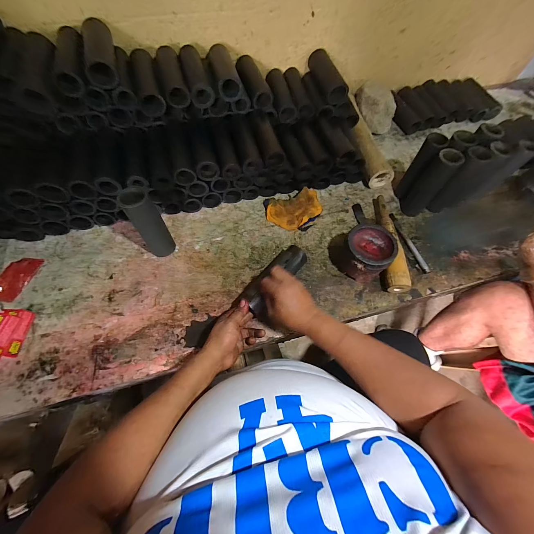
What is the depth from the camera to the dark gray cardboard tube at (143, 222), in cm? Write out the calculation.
Edges: (126, 188), (168, 256)
Physical size across the line of sight ≈ 17.5 cm
Size in the image = sqrt((168 - 126)^2 + (256 - 188)^2) = 80 px
Focal length ≈ 250 px
Distance from the camera = focal length * physical size / size in the image = 250 * 17.5 / 80 = 54.7 cm
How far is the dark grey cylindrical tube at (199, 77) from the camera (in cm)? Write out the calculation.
Edges: (186, 45), (207, 108)
Physical size across the line of sight ≈ 16.5 cm
Size in the image = sqrt((207 - 186)^2 + (108 - 45)^2) = 66 px
Distance from the camera = focal length * physical size / size in the image = 250 * 16.5 / 66 = 62.5 cm
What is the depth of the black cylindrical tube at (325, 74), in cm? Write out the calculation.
Edges: (312, 52), (343, 103)
Physical size across the line of sight ≈ 17.5 cm
Size in the image = sqrt((343 - 312)^2 + (103 - 52)^2) = 60 px
Distance from the camera = focal length * physical size / size in the image = 250 * 17.5 / 60 = 72.9 cm
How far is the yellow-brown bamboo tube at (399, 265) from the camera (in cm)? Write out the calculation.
Edges: (378, 195), (400, 293)
Physical size across the line of sight ≈ 25.5 cm
Size in the image = sqrt((400 - 378)^2 + (293 - 195)^2) = 100 px
Distance from the camera = focal length * physical size / size in the image = 250 * 25.5 / 100 = 63.8 cm
